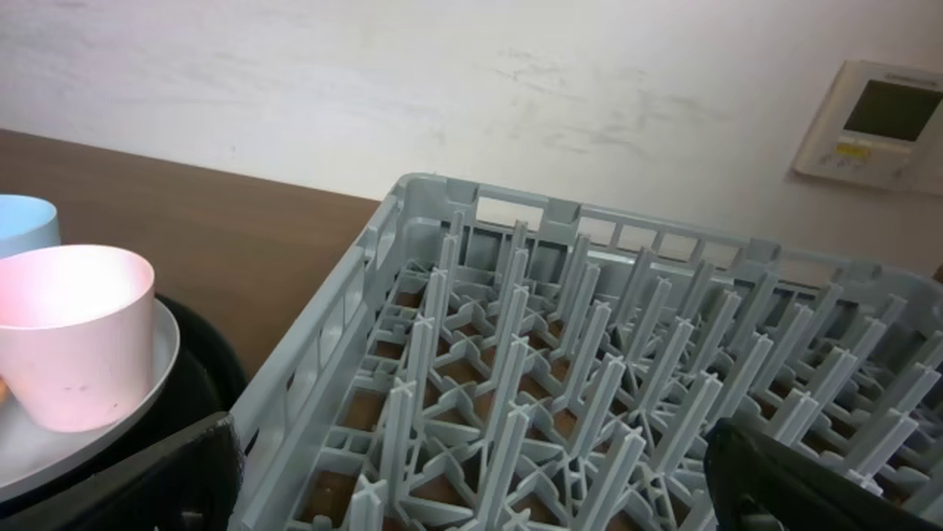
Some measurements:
(1) Is the pink cup @ (x=77, y=288) leftward or rightward of the gripper?
Solution: Left.
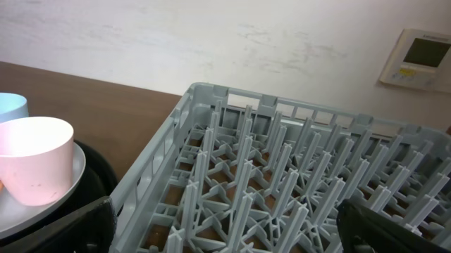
(2) Is the light-blue cup @ (x=13, y=101) leftward or rightward of the gripper?
Solution: Left.
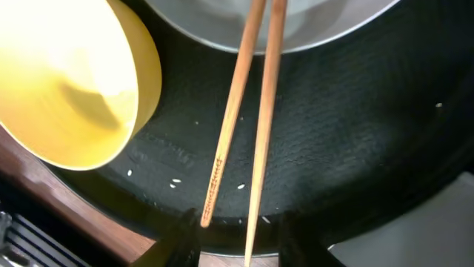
(3) Is the yellow bowl @ (x=81, y=69) leftward or rightward of the gripper?
Solution: Left.
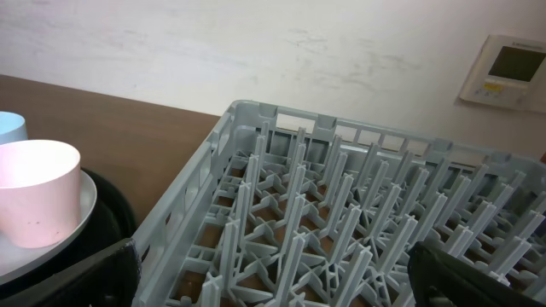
(4) Is the light-blue cup @ (x=15, y=128) leftward or rightward of the gripper?
Solution: Left.
